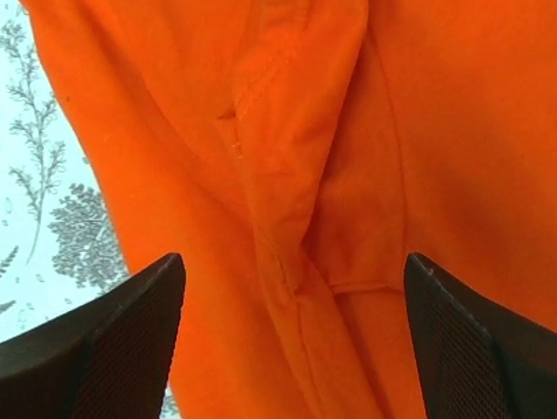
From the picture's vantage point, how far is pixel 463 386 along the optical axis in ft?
0.316

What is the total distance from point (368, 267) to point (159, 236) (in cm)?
9.6

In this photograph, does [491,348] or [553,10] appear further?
[553,10]

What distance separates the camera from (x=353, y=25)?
0.194 m

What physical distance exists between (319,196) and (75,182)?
134mm

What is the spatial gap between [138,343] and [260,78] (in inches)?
4.62

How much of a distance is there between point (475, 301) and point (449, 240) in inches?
3.84

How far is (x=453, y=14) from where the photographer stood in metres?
0.203

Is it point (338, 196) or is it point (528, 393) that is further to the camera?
point (338, 196)

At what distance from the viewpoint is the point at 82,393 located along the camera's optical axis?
83mm

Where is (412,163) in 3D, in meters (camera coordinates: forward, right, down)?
(0.204, 0.052, -0.018)

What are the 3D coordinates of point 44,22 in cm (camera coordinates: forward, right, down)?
(26.2, -11.4, -9.1)

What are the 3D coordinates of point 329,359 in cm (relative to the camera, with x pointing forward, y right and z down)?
(20.5, 1.9, 5.7)

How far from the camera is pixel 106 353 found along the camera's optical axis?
0.092 m

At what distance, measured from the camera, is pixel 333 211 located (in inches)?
8.24

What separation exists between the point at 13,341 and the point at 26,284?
0.210m

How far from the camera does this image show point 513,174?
0.640ft

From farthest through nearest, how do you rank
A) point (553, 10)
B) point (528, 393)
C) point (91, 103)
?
point (91, 103), point (553, 10), point (528, 393)

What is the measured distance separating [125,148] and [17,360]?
7.06 inches

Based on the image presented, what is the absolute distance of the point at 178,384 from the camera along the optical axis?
0.239 m

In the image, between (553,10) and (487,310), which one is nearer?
(487,310)

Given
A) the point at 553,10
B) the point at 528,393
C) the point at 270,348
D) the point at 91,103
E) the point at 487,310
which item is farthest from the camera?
the point at 91,103

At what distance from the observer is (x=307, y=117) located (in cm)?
19.5
